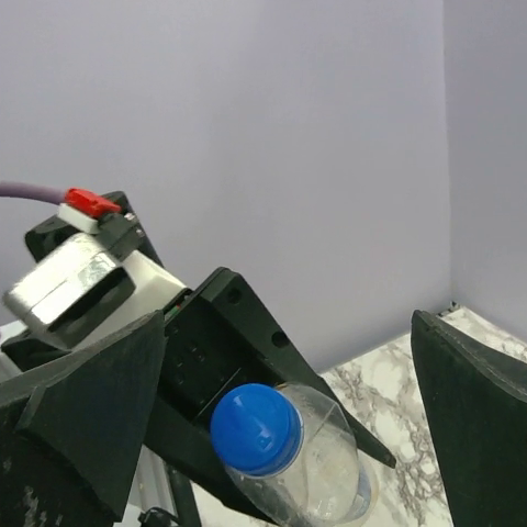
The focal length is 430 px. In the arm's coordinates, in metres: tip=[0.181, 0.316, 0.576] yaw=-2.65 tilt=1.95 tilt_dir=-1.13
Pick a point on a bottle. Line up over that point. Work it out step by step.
Bottle: pixel (283, 441)
Spot straight below the gripper: (318, 471)
Offset right in the image ≈ -0.006 m
Offset up in the image ≈ -0.023 m (as if seen from straight overhead; perspective puts the point's pixel above the landing spot)
Image right, in the arm's axes = (cos(yaw), sin(yaw)) = (cos(-2.65), sin(-2.65)) = (-0.882, -0.472)
Image up, in the arm's axes = (-sin(yaw), cos(yaw)) = (0.472, -0.882)
Move = offset right * image right + offset up * image up = -0.006 * (-0.882, -0.472) + (-0.023) * (0.472, -0.882) = (-0.006, 0.023) m
New position = tip + move = (0.181, 0.316) + (-0.006, 0.023) = (0.175, 0.339) m
Length of the move = sqrt((-0.006)^2 + 0.023^2) = 0.024 m
Lined up already (within 0.02 m)? 0.024 >= 0.02, so no
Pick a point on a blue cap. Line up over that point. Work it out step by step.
Blue cap: pixel (257, 425)
Spot straight below the gripper: (318, 471)
Offset right in the image ≈ -0.014 m
Offset up in the image ≈ -0.020 m (as if seen from straight overhead; perspective puts the point's pixel above the landing spot)
Image right, in the arm's axes = (cos(yaw), sin(yaw)) = (cos(-2.65), sin(-2.65)) = (-0.882, -0.472)
Image up, in the arm's axes = (-sin(yaw), cos(yaw)) = (0.472, -0.882)
Move = offset right * image right + offset up * image up = -0.014 * (-0.882, -0.472) + (-0.020) * (0.472, -0.882) = (0.003, 0.024) m
New position = tip + move = (0.181, 0.316) + (0.003, 0.024) = (0.184, 0.340) m
Length of the move = sqrt(0.003^2 + 0.024^2) = 0.024 m
Lined up already (within 0.02 m)? 0.024 >= 0.02, so no
